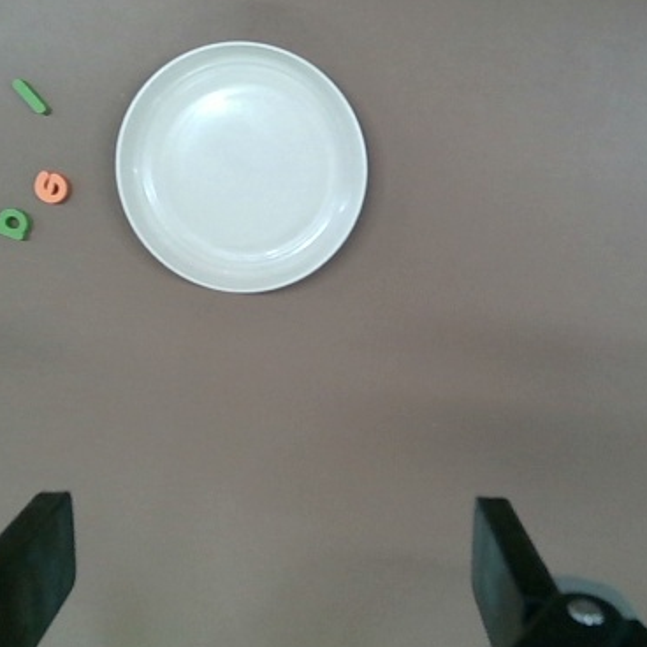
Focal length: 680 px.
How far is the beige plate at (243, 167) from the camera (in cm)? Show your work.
Real span: about 20.0 cm
Opposite edges: (116, 167), (368, 167)
Span in pixels = 368 - 116 = 252 px
Depth = focal length * real span / span in pixels = 680 * 20.0 / 252 = 54.0 cm
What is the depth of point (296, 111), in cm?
54.8
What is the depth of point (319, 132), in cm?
55.0
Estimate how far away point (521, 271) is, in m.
0.582
